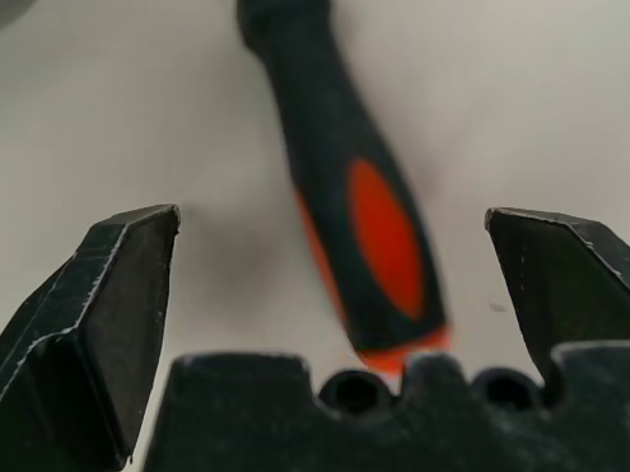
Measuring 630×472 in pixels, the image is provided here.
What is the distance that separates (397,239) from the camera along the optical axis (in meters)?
0.10

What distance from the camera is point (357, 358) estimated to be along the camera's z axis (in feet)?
0.37

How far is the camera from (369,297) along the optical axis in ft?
0.33

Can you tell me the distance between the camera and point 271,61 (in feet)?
0.35

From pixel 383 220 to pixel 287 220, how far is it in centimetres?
2.3

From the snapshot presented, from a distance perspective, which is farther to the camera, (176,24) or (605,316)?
(176,24)

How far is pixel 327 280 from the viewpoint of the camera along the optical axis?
0.348 ft

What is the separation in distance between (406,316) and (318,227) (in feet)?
0.08

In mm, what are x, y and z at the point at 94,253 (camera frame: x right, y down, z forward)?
(-30, 2, 70)

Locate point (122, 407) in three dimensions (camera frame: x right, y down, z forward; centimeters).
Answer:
(-2.5, 2.3, 6.8)

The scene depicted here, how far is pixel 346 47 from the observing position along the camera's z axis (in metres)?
0.12

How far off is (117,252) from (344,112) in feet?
0.18

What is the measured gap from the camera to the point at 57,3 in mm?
112

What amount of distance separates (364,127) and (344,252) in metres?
0.03

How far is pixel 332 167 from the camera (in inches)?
4.02

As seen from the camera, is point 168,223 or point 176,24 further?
point 176,24

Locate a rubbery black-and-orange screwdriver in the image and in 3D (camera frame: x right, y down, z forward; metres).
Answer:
(345, 210), at (0.006, -0.005, 0.102)
